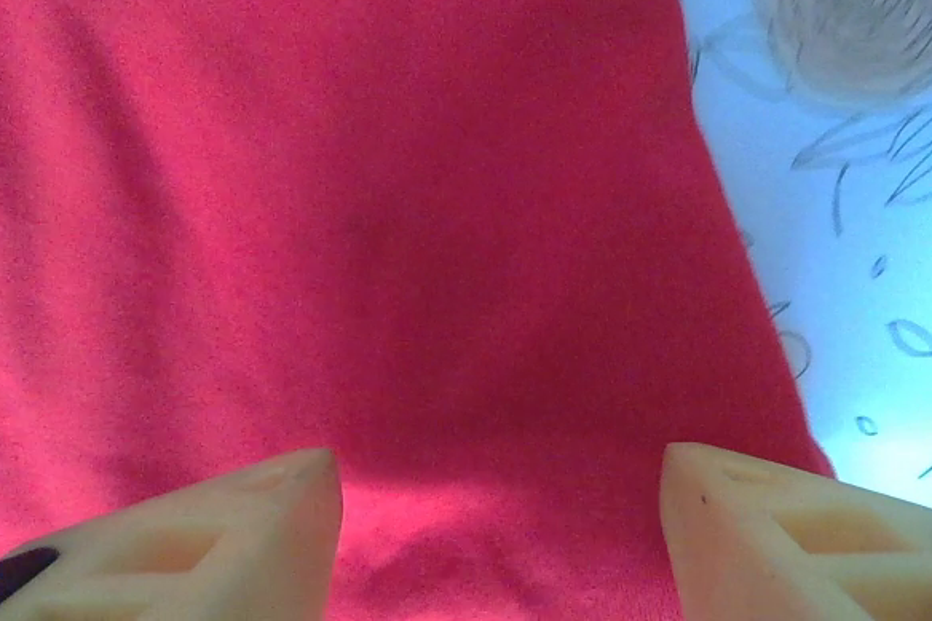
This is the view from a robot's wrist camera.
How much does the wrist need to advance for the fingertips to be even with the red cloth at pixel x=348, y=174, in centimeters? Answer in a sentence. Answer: Depth-wise, along the approach, the red cloth at pixel x=348, y=174 lies in front of the fingers by 3.8 cm.
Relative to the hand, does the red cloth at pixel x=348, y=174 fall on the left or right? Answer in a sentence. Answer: Relative to the gripper, the red cloth at pixel x=348, y=174 is on the left.
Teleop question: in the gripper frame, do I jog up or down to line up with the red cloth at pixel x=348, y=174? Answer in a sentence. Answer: In gripper coordinates, the vertical direction toward the red cloth at pixel x=348, y=174 is up.
